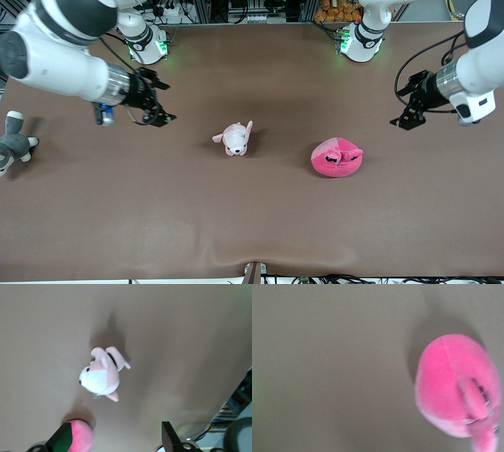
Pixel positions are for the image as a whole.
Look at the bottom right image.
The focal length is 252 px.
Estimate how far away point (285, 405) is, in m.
0.58
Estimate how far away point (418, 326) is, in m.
0.47
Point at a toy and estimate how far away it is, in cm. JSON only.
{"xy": [455, 390], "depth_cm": 37.4}
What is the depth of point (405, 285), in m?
0.45
